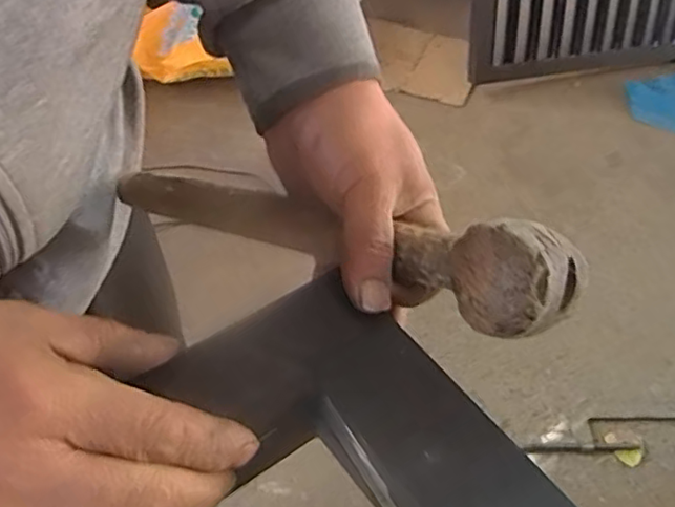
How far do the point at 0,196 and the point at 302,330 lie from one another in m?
0.132

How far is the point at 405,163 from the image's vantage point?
1.094 feet

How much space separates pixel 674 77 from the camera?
215.5 centimetres

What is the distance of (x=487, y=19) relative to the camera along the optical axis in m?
2.030

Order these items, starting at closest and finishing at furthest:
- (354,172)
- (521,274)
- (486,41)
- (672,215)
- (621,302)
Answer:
(521,274), (354,172), (621,302), (672,215), (486,41)

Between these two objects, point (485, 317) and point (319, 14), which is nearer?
point (485, 317)

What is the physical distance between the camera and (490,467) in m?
0.266

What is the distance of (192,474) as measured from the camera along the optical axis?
0.248m

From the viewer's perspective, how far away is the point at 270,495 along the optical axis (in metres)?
1.201

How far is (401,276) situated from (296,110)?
3.89 inches

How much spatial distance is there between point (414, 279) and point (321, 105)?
0.317 ft

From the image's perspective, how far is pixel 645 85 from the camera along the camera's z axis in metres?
2.110

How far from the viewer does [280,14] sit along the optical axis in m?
0.333

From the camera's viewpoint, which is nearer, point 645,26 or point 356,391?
point 356,391

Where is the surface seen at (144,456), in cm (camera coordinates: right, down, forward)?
(-6.9, 7.3, 23.7)

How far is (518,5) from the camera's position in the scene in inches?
79.80

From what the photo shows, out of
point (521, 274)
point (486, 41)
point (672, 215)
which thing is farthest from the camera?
point (486, 41)

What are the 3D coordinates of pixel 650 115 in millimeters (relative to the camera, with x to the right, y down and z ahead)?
(988, -434, 2042)

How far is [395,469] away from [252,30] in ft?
0.730

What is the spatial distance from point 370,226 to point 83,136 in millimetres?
129

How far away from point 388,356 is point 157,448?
11.1 cm

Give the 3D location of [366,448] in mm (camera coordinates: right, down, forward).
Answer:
(13, 83, 275)

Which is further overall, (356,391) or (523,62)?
(523,62)
